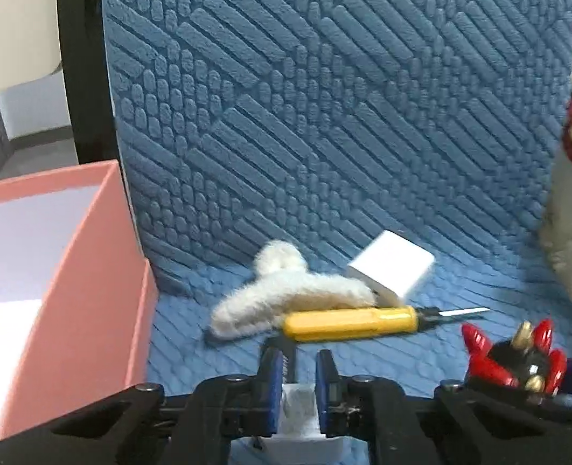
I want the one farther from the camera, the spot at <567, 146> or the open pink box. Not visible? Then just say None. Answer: The spot at <567, 146> sits farther back.
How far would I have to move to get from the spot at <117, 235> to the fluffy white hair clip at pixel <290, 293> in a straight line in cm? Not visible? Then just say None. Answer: They're about 11.9 cm apart.
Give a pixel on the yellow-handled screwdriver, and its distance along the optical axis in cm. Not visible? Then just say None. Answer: <354, 323>, 27.2 cm
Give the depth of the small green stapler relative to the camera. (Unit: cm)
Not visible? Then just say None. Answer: None
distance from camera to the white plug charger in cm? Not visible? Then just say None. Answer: It's 13.2 cm away.
